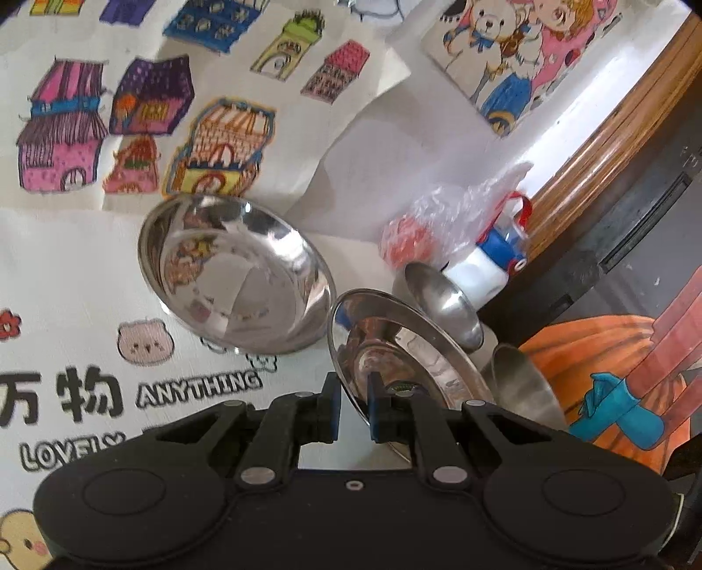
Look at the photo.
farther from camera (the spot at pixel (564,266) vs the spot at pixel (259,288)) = the spot at pixel (564,266)
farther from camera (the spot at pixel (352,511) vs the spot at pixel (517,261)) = the spot at pixel (517,261)
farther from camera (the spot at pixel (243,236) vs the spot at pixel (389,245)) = the spot at pixel (389,245)
